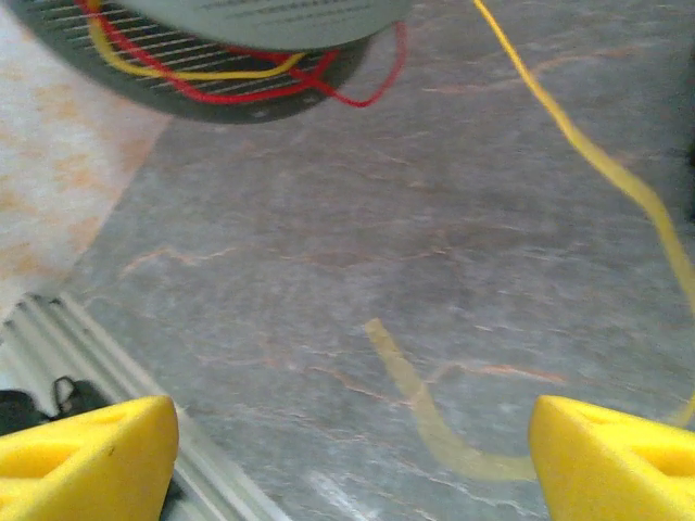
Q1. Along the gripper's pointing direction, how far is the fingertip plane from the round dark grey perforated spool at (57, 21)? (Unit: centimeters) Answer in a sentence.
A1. Measured along the approach axis, the fingertips are short of the round dark grey perforated spool at (57, 21) by 13.1 cm.

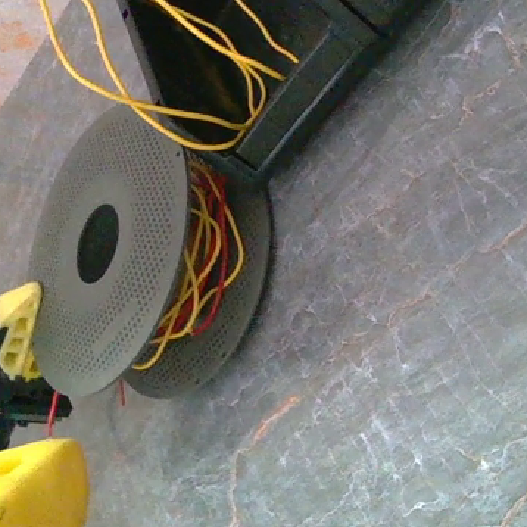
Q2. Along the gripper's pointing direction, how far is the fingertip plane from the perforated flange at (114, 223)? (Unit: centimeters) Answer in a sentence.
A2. Measured along the approach axis, the fingertips are short of the perforated flange at (114, 223) by 29.1 cm.

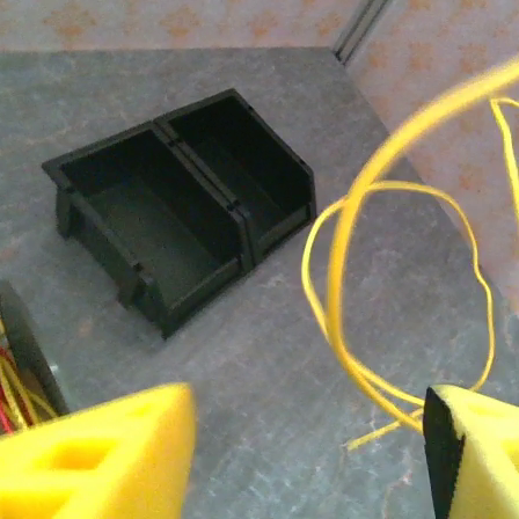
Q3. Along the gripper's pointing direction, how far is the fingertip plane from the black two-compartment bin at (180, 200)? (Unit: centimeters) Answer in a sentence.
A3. Measured along the approach axis, the fingertips are short of the black two-compartment bin at (180, 200) by 39.1 cm.

